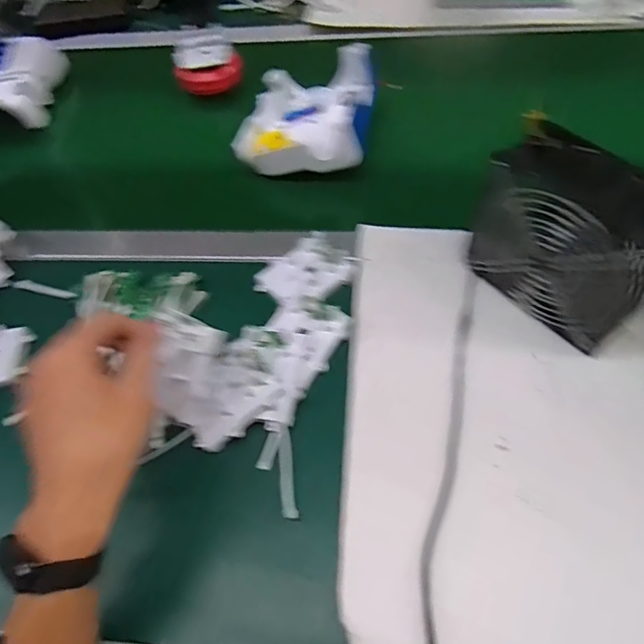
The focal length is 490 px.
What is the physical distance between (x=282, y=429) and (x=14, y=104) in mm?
577

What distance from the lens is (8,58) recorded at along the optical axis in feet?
2.24

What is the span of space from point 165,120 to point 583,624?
3.011ft

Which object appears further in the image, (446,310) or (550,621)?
(446,310)

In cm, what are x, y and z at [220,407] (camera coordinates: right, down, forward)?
(-8.4, 7.1, 40.8)

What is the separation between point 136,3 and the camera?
0.83 m

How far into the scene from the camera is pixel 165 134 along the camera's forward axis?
90.1 centimetres

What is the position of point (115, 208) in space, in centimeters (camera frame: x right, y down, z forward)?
(-38.3, -21.1, 91.2)

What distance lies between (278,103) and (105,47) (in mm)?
359

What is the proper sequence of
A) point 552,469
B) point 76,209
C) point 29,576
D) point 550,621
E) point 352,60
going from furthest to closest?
point 76,209
point 352,60
point 552,469
point 550,621
point 29,576

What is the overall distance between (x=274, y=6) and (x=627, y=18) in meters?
0.53

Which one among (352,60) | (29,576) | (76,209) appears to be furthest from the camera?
(76,209)

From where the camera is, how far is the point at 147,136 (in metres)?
0.88

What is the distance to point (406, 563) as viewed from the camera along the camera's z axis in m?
0.35

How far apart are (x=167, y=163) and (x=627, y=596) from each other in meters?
0.92

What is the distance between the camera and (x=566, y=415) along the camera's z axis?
411 mm

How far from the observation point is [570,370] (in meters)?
0.43

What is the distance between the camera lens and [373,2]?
0.80 meters

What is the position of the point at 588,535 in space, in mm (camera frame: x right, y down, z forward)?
(200, 160, 369)

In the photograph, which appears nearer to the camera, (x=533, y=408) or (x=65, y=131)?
(x=533, y=408)

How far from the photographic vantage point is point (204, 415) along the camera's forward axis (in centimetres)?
40.3

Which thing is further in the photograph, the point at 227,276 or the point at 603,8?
the point at 603,8
